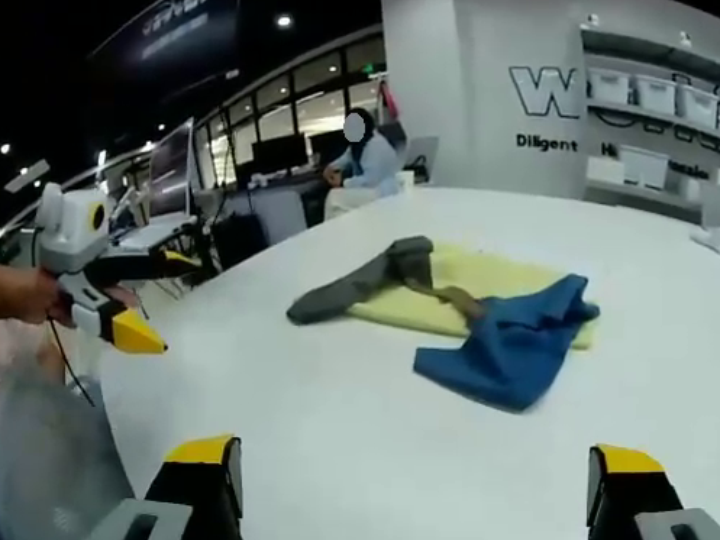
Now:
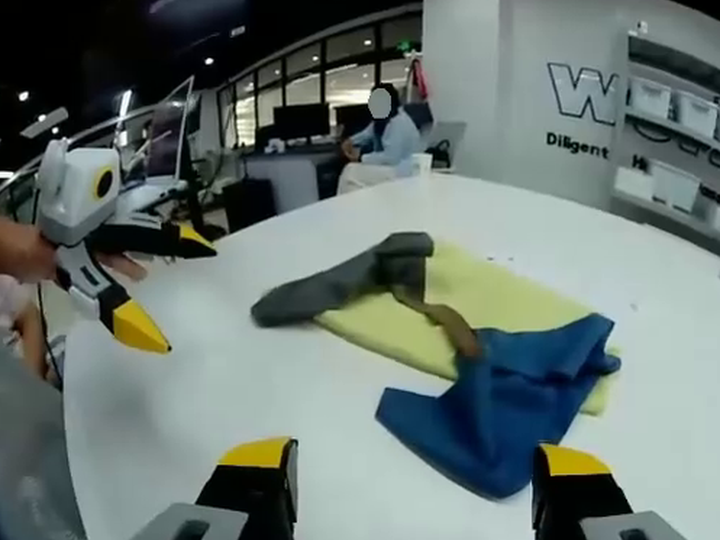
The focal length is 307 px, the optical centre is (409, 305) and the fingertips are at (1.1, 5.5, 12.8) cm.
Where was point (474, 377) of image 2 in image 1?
[484, 330]
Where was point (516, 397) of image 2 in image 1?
[519, 340]
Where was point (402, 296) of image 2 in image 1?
[414, 285]
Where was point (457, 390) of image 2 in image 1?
[472, 340]
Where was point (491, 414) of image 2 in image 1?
[502, 352]
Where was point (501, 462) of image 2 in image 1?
[517, 383]
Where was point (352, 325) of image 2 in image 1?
[379, 310]
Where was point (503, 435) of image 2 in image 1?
[514, 365]
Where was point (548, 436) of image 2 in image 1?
[548, 363]
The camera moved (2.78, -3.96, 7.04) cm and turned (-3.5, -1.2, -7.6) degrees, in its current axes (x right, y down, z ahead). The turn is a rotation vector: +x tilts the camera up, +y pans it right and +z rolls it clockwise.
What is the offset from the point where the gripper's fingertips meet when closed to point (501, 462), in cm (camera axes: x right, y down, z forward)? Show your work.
Match in image 1: (517, 383)
Lens distortion: too large to triangulate
Depth ≈ 17.3 cm
Right of the camera ≈ 5.9 cm
Down from the camera ≈ 10.2 cm
Offset = (right, down, depth) - fingertips = (5.9, 10.2, 17.3) - (1.1, 5.5, 12.8) = (4.8, 4.7, 4.5) cm
Is that point where the fingertips would close? no
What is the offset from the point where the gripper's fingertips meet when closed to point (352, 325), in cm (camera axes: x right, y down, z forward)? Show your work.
Match in image 1: (379, 310)
Lens distortion: small
Without the rotation = (379, 310) rotated by (3.5, 1.2, 7.6) degrees = (386, 288)
Disparity in y = 288 - 325 = -37 px
Pixels from centre = 288 - 305 = -17 px
Depth = (focal length * move down - pixels from centre * move ahead) / disparity = (307 * (-3.96) - (-17) * 7.04) / (-37) = (-1215.72 - (-119.68)) / (-37) = -1096.04 / (-37) = 29.6 cm
Right of the camera = (x - centre x) * depth / focal length = (352 - 409) * 29.6 / 307 = -5.5 cm
Down from the camera = (y - centre y) * depth / focal length = (325 - 305) * 29.6 / 307 = 1.9 cm
Offset = (right, down, depth) - fingertips = (-5.5, 1.9, 29.6) - (1.1, 5.5, 12.8) = (-6.6, -3.6, 16.8) cm
Is that point where the fingertips would close? no
